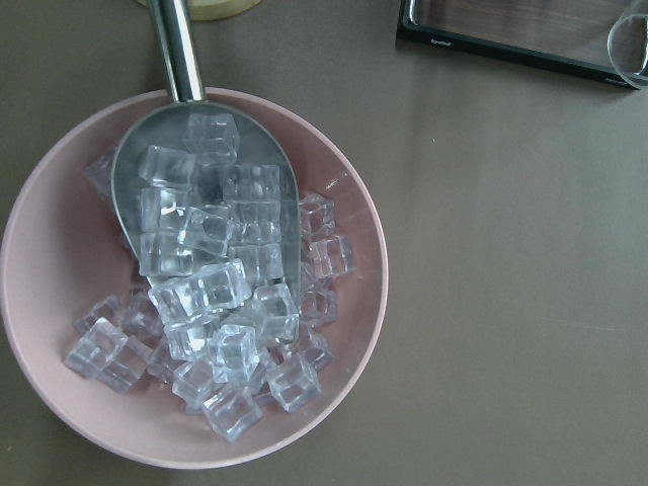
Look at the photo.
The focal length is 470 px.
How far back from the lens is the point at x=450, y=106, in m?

Close to 0.366 metres.

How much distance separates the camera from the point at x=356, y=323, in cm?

Estimated at 28.3 centimetres.

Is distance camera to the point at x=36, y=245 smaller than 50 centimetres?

yes

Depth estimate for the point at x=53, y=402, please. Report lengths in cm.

Approximately 23.5 centimetres.

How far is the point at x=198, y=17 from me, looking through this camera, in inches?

It's about 13.5 inches away.

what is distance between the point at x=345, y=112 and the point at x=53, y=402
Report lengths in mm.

The distance is about 265 millimetres.

